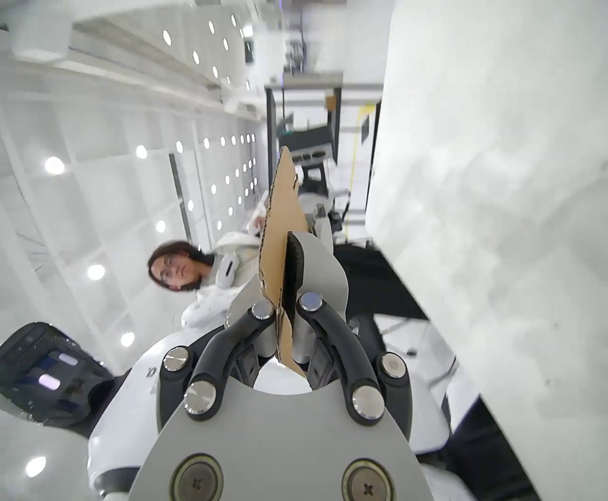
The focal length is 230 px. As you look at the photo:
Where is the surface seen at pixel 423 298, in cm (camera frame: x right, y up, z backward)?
(25.4, -10.4, -43.3)

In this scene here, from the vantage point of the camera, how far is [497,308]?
0.836ft

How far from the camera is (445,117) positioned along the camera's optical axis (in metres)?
0.344

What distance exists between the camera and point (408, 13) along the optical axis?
426 mm

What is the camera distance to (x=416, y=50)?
0.414 meters

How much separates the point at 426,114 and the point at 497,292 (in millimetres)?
331

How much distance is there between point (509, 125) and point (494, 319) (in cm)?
22.4

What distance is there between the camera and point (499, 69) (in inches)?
9.18

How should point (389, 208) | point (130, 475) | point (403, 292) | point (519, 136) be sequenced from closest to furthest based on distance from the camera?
point (519, 136), point (130, 475), point (389, 208), point (403, 292)

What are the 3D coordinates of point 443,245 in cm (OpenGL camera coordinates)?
(25.0, -0.1, -36.7)

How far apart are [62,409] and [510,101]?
85.3cm

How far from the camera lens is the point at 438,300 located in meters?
0.380

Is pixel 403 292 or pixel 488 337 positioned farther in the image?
pixel 403 292

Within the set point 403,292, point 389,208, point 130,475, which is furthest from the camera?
point 403,292

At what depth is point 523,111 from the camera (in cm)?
20.9

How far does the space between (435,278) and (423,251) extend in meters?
0.063

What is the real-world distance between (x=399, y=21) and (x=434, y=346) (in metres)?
1.617

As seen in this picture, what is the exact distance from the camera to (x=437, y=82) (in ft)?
1.173

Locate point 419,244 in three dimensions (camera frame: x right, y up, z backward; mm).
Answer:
(256, 1, -450)

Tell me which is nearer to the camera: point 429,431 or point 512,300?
point 512,300

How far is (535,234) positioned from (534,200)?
3.4 cm

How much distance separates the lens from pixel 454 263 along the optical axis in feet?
1.112
